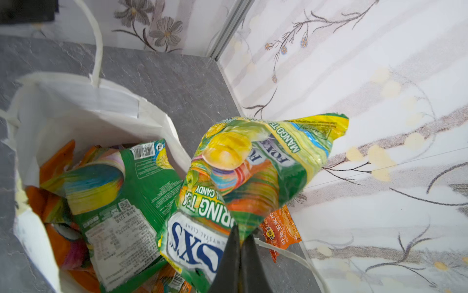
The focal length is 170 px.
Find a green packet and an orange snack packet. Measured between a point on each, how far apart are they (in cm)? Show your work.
Green packet: at (121, 190), depth ≈ 19.0 cm
Orange snack packet: at (281, 235), depth ≈ 50.1 cm
Difference in the image plane ≈ 33.9 cm
Depth difference = 50.1 - 19.0 = 31.1 cm
Distance = √(difference in the image plane² + depth difference²) = √(33.9² + 31.1²) = 46.0 cm
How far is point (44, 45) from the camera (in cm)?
36.1
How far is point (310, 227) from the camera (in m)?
0.58
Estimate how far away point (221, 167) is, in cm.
10.9
